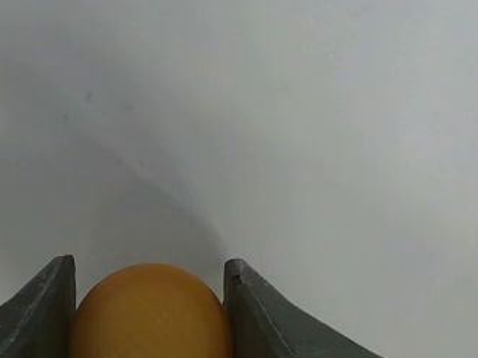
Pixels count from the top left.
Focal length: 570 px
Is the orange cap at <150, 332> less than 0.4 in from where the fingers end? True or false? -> false
